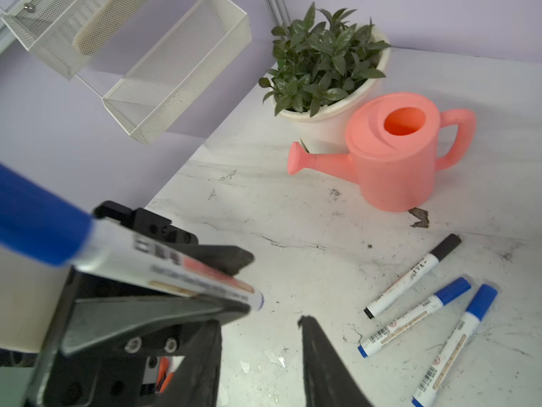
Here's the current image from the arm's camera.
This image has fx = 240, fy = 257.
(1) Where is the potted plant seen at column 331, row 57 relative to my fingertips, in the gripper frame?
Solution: Right by 3.5 inches; up by 3.7 inches; forward by 10.0 inches.
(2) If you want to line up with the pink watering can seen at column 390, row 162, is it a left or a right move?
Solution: Right.
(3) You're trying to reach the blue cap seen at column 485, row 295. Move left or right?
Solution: Right.
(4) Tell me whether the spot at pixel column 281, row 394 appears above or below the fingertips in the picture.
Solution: Below.
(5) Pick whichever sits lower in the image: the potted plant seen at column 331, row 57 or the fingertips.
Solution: The fingertips.
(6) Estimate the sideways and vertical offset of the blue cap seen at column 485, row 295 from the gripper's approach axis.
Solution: Right by 9.4 inches; down by 4.4 inches.
